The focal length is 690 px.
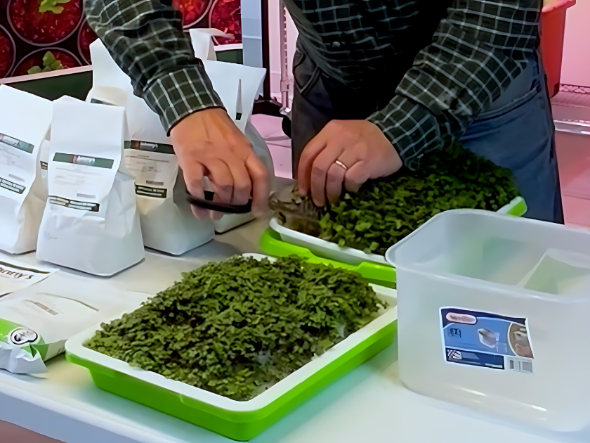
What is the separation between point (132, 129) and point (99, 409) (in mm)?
515

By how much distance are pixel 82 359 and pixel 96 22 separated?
0.63 metres

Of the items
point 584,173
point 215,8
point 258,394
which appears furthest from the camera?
point 584,173

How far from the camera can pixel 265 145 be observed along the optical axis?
3.67 ft

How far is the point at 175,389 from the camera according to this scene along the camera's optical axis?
0.61 meters

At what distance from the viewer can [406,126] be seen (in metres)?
0.95

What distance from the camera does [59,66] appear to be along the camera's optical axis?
5.49ft

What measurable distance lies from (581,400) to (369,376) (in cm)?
20

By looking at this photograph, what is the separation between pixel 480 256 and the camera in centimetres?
80

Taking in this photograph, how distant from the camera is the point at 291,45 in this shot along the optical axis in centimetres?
307

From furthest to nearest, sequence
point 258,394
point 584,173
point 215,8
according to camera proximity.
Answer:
point 584,173 > point 215,8 > point 258,394

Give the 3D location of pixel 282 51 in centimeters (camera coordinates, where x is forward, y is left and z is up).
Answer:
(282, 5, 69)

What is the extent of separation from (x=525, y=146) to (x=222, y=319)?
2.30 feet

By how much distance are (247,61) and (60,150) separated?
1.63 meters

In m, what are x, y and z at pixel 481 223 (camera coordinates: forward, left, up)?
(0.81, -0.22, 0.00)

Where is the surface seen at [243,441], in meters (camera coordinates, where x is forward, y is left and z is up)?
(0.61, 0.05, -0.19)

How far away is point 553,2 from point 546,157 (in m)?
1.29

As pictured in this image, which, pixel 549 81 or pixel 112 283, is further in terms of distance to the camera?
pixel 549 81

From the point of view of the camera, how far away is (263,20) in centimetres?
244

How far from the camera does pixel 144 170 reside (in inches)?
40.1

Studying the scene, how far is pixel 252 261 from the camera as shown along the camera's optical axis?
0.82 metres

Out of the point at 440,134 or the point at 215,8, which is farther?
the point at 215,8
